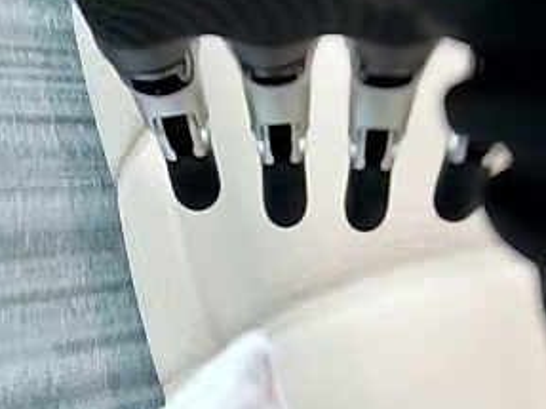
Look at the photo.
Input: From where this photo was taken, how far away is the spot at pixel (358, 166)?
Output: 186mm
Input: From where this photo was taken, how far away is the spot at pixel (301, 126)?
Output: 183mm
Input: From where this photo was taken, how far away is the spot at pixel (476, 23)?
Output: 60mm
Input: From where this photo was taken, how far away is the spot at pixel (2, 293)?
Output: 745mm
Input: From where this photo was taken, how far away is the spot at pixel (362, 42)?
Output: 105mm
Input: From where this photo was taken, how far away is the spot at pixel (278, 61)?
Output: 129mm
